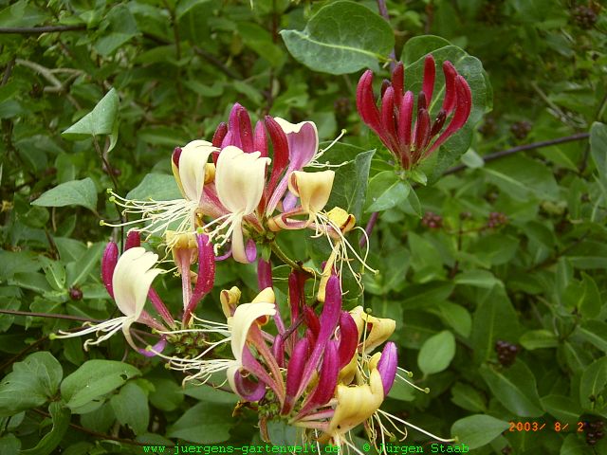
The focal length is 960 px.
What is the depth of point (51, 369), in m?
0.443
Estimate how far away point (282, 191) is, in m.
0.389
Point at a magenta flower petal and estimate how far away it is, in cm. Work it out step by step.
Position in the image: (324, 328)
Opposite edges: (298, 396), (339, 279)
Size in pixels = √((339 − 298)² + (396 − 279)²) = 124 px
True size ≈ 4.6 cm
Distance from the camera = focal length × true size / size in pixels = 960 × 4.6 / 124 = 35.6 cm
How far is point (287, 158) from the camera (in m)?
0.385
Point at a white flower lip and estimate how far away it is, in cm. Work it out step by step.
Position in the image: (134, 281)
Opposite edges: (126, 315), (140, 246)
Size in pixels = √((140 − 126)² + (315 − 246)²) = 70 px
True size ≈ 2.6 cm
Distance from the camera = focal length × true size / size in pixels = 960 × 2.6 / 70 = 35.7 cm
